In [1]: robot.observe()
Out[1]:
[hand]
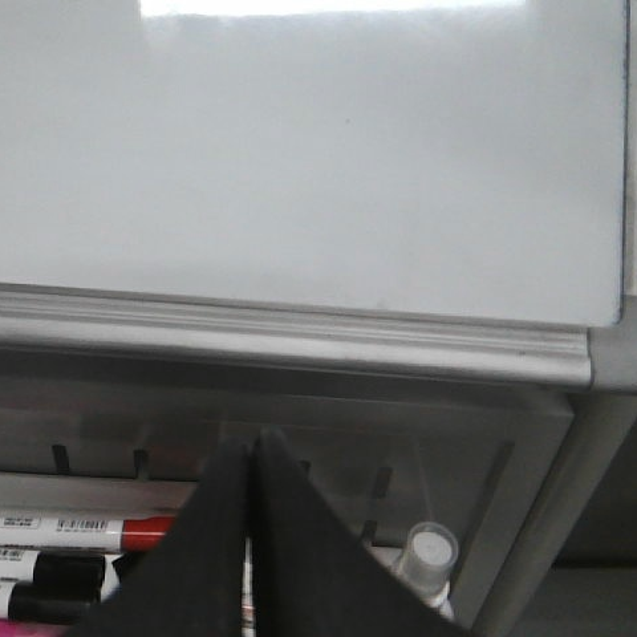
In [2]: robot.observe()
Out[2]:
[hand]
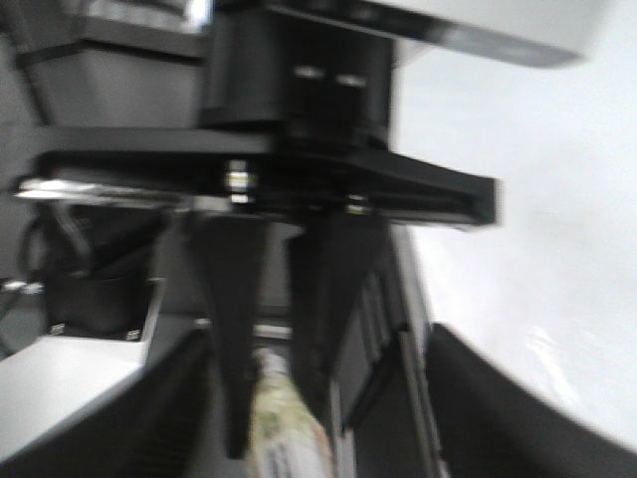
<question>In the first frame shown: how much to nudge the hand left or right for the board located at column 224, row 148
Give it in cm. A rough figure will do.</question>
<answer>1 centimetre to the left</answer>
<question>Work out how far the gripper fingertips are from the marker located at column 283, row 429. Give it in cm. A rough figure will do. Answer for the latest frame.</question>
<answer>About 2 centimetres</answer>
